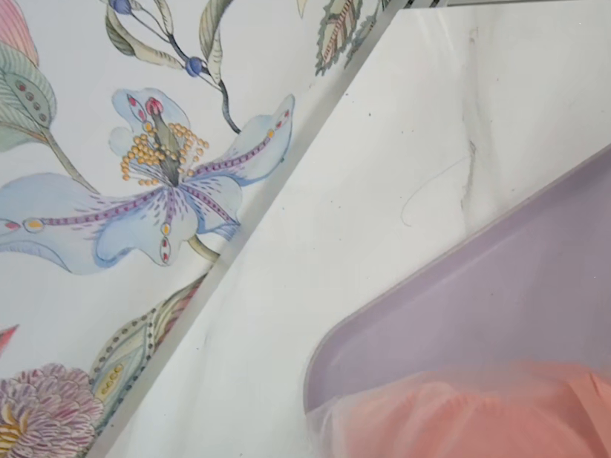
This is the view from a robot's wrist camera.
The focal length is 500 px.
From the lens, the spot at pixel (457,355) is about 22.9cm away.
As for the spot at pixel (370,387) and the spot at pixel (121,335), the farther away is the spot at pixel (121,335).
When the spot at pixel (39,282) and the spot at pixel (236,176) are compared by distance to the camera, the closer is the spot at pixel (39,282).
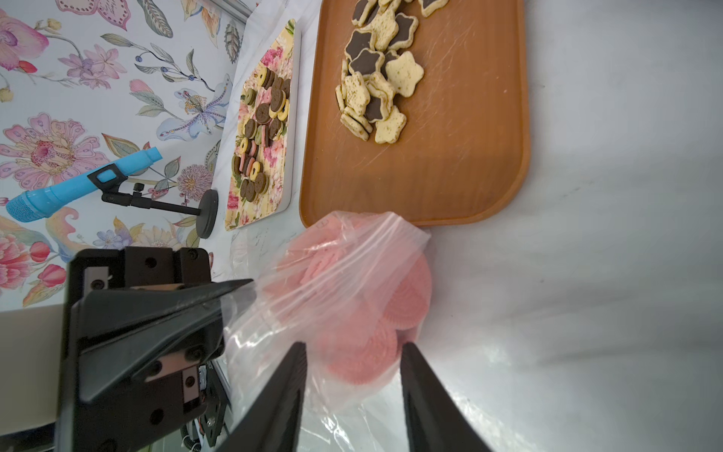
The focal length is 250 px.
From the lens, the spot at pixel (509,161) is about 14.6cm away.
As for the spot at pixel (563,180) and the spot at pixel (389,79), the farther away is the spot at pixel (389,79).
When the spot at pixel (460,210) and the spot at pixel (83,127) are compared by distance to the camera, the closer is the spot at pixel (460,210).
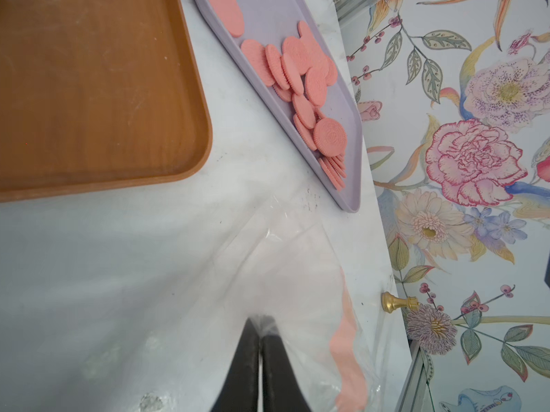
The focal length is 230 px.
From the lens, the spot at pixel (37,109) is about 8.8cm away.
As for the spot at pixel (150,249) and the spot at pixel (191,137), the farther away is the spot at pixel (191,137).
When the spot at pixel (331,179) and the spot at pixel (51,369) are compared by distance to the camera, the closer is the spot at pixel (51,369).
